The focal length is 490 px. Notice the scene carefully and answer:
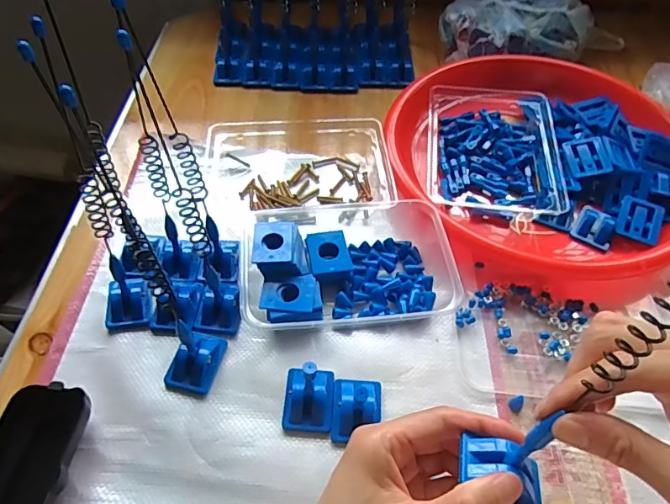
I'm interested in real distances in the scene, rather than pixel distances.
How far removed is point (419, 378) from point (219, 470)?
15.5 centimetres

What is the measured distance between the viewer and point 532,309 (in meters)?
0.401

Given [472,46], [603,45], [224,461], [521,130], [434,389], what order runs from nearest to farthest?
[224,461] → [434,389] → [521,130] → [472,46] → [603,45]

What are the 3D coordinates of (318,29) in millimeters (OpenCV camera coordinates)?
(-22, -286, 631)

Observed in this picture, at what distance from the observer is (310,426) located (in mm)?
338

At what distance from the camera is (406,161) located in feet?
1.580

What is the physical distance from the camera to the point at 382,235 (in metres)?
0.455

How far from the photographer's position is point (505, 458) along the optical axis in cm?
25.0

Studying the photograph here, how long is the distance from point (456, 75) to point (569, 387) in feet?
1.295

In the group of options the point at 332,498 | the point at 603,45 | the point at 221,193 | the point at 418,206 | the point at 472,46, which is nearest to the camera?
the point at 332,498

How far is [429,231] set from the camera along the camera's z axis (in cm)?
42.3

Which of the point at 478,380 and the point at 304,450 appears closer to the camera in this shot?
the point at 304,450

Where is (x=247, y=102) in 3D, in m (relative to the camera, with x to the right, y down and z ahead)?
(-0.103, -0.177, 0.577)

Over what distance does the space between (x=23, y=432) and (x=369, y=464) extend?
233 mm

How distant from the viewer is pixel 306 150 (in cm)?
52.9

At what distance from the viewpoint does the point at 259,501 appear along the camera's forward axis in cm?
31.3

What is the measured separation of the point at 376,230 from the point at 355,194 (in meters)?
0.046

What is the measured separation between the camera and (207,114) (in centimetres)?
56.3

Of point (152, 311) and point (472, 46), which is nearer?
point (152, 311)

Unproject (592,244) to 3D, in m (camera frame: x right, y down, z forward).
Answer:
(0.230, -0.007, 0.441)

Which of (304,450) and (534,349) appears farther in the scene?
(534,349)

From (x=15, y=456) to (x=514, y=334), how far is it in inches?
14.33

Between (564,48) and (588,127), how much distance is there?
0.477ft
